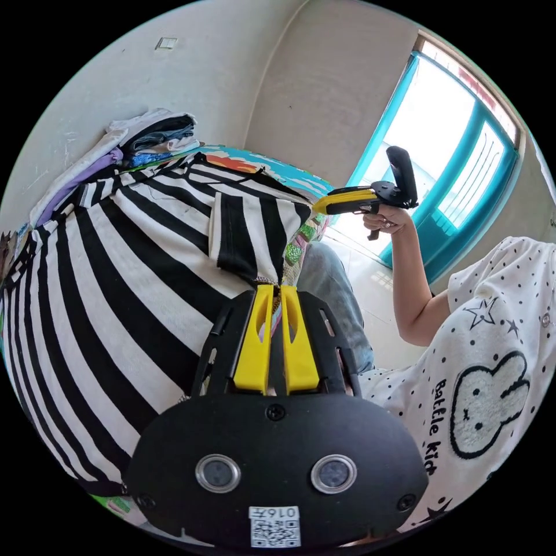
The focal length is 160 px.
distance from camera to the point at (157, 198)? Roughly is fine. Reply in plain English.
The z-distance from the camera to the point at (157, 198) is 13 in.
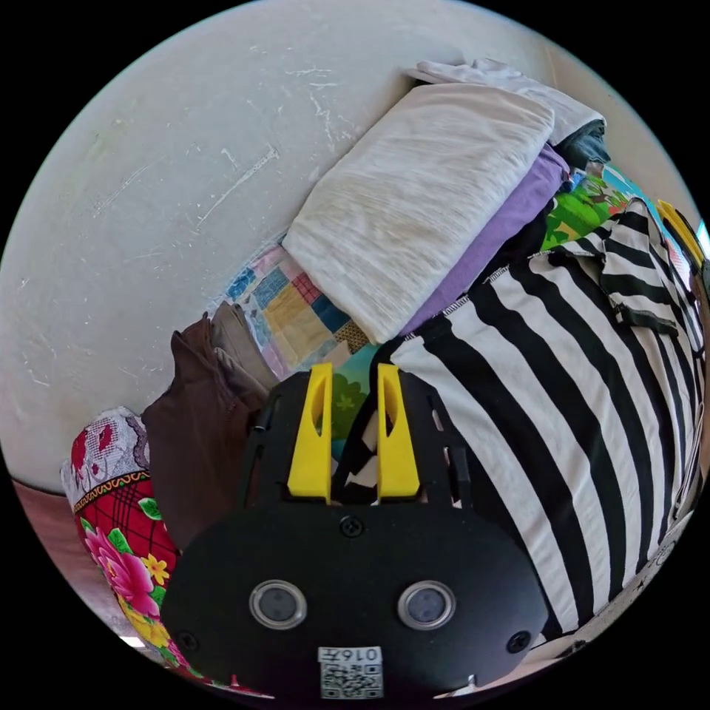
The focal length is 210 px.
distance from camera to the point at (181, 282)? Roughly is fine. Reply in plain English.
The z-distance from the camera to the point at (181, 282) is 15 in.
